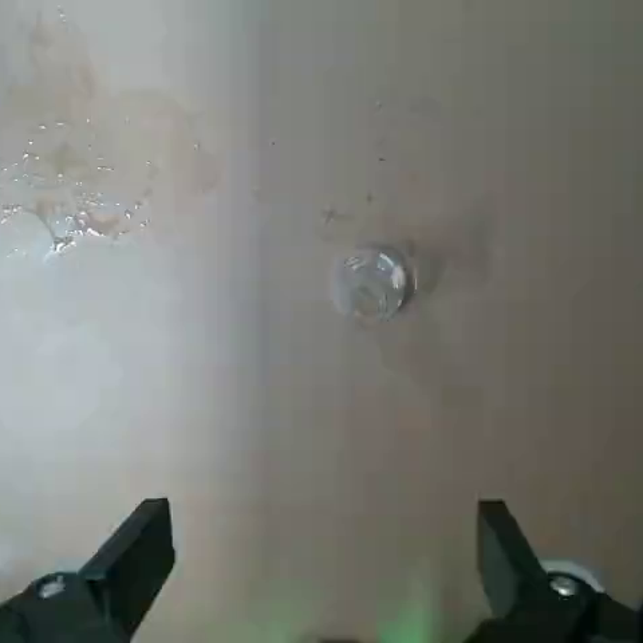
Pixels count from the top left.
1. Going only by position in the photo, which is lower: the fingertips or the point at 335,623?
The point at 335,623
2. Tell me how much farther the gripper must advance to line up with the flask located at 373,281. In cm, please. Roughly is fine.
44 cm
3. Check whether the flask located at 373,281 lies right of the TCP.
Yes
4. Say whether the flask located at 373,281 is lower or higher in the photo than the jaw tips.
Higher
